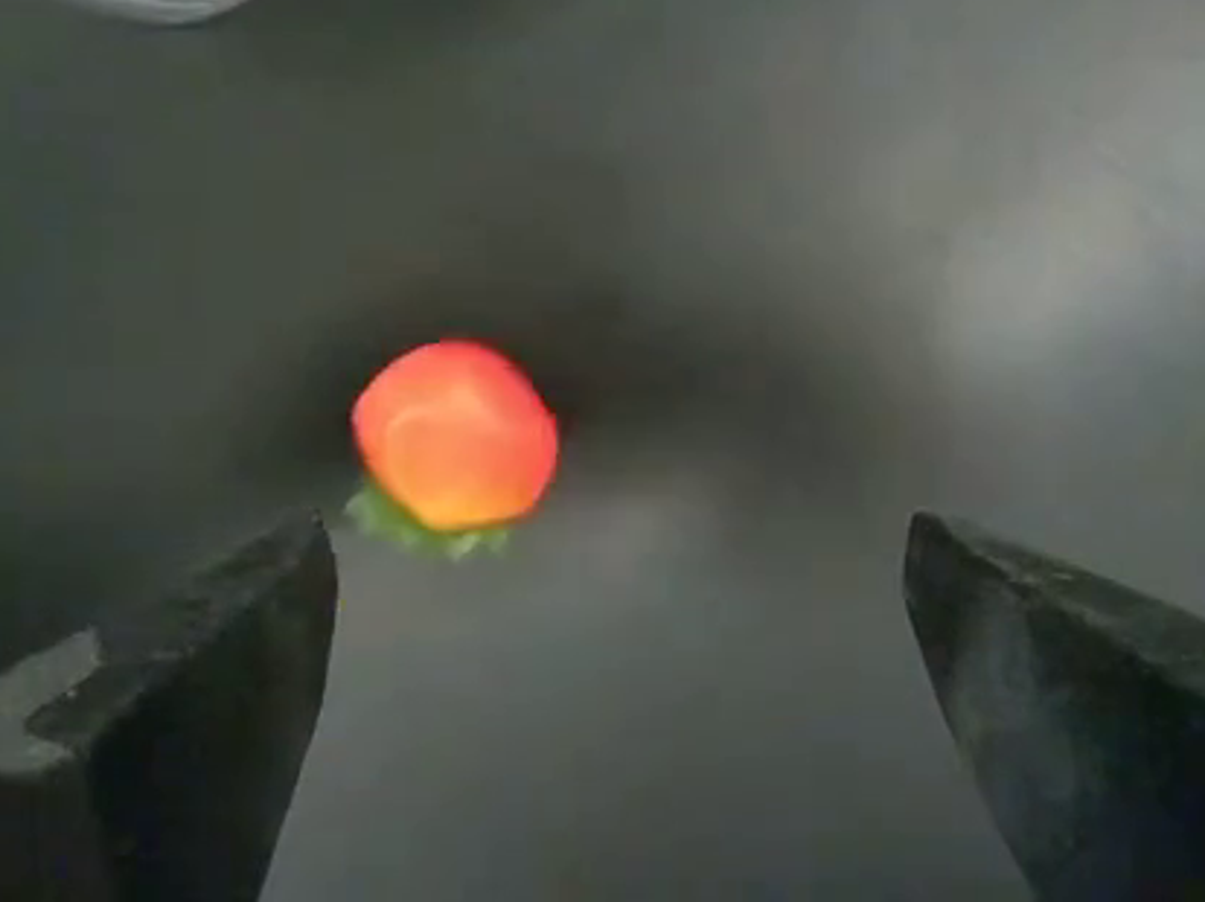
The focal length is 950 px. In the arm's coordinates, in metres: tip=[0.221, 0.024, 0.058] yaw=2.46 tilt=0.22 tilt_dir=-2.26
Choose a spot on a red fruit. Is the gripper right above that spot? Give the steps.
Red fruit: at (452, 420)
Going straight down, the gripper lands at: (596, 443)
Error right in the picture ≈ -0.023 m
Error up in the picture ≈ 0.010 m
Picture right, in the arm's axes = (cos(yaw), sin(yaw)) = (cos(2.46), sin(2.46)) = (-0.777, 0.630)
Picture up, in the arm's axes = (-sin(yaw), cos(yaw)) = (-0.630, -0.777)
Move = error right × picture right + error up × picture up = -0.023 × (-0.777, 0.630) + 0.010 × (-0.630, -0.777) = (0.012, -0.022) m
Target = tip + move = (0.221, 0.024) + (0.012, -0.022) = (0.233, 0.002) m
Length of the move = √(0.012² + (-0.022)²) = 0.025 m
Lined up (within 0.02 m)? 0.025 ≥ 0.02, so no
